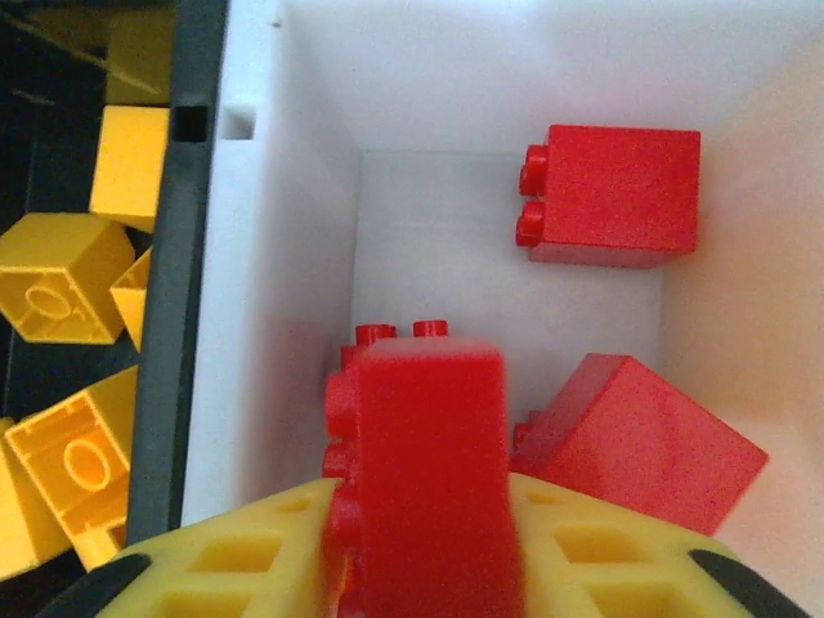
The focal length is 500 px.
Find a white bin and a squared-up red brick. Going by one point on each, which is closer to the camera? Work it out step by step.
White bin: pixel (296, 129), depth ≈ 10.3 cm
Squared-up red brick: pixel (616, 193), depth ≈ 12.8 cm
Compare the depths: 10.3 < 12.8
Closer: white bin
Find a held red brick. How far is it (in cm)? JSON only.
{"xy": [425, 438], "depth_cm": 6.1}
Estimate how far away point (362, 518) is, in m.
0.06
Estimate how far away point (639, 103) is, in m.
0.12
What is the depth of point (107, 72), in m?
0.12
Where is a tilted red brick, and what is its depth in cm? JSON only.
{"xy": [637, 438], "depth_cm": 9.8}
